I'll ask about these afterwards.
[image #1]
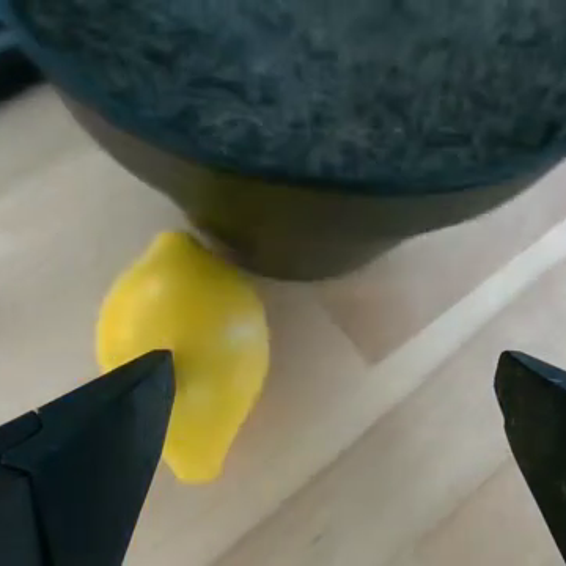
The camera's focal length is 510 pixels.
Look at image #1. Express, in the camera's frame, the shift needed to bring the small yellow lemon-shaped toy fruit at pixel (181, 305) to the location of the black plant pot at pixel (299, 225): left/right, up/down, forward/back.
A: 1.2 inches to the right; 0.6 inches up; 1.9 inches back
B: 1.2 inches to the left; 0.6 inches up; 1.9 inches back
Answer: A
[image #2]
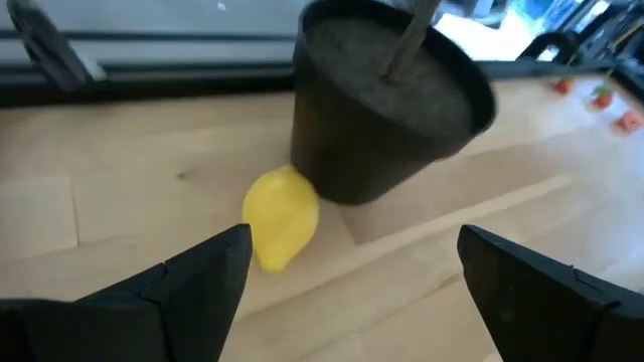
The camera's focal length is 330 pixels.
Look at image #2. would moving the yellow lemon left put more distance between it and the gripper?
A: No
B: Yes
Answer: B
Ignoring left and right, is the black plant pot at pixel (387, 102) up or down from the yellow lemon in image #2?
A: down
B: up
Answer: B
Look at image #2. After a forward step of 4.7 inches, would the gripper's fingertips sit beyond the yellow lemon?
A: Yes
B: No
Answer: A
